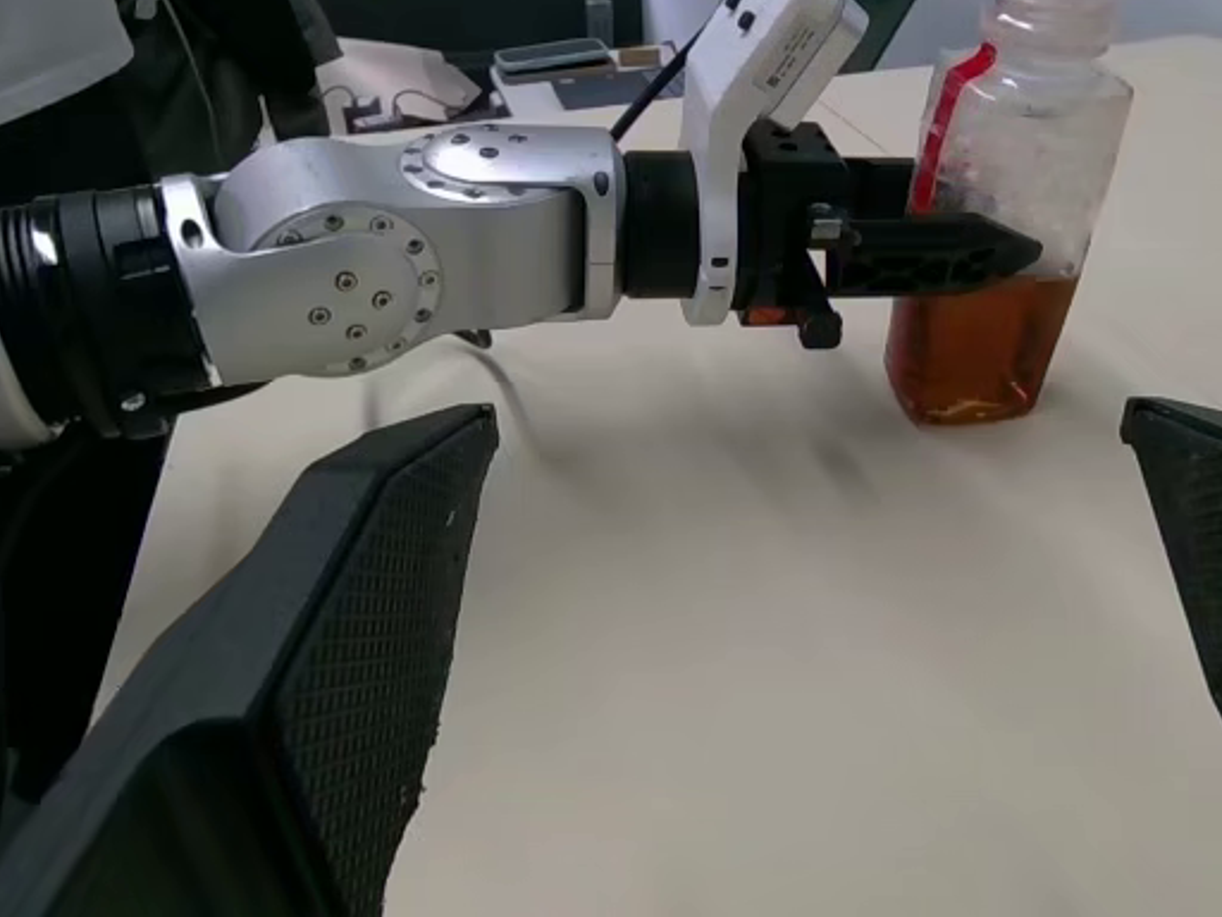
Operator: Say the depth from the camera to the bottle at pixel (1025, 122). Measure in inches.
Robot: 11.3 inches
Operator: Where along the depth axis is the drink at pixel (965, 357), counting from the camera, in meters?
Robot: 0.336 meters
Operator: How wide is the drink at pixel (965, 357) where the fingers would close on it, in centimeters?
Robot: 6.0 centimeters
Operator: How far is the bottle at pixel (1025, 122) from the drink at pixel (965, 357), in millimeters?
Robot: 87 millimeters
